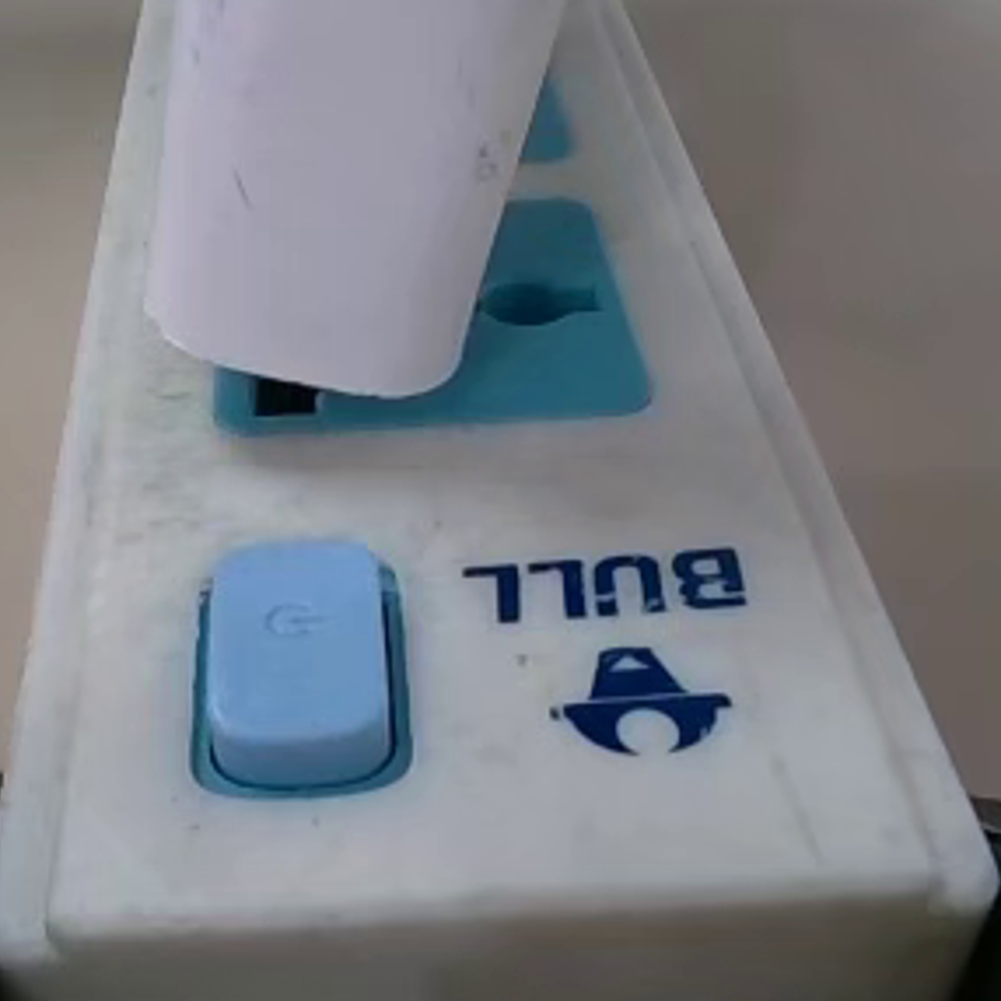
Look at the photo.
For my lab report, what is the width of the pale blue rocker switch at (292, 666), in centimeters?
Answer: 1.0 centimeters
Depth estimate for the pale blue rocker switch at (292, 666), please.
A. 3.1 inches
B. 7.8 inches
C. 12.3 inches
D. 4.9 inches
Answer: A. 3.1 inches
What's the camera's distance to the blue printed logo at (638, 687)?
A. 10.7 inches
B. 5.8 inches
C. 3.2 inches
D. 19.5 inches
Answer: C. 3.2 inches
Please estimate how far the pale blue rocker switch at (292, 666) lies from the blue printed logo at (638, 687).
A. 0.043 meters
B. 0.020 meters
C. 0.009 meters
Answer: B. 0.020 meters
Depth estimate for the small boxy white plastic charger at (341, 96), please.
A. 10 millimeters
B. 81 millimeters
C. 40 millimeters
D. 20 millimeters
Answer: B. 81 millimeters
